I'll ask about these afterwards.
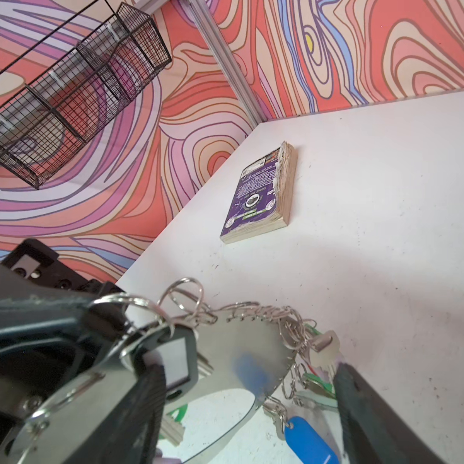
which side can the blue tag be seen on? Right
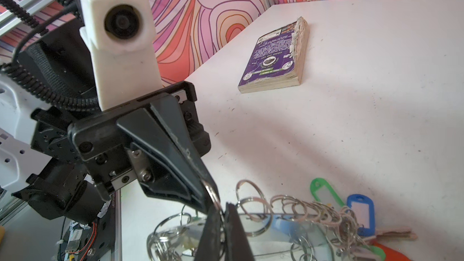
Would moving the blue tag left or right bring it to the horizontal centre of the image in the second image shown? Left
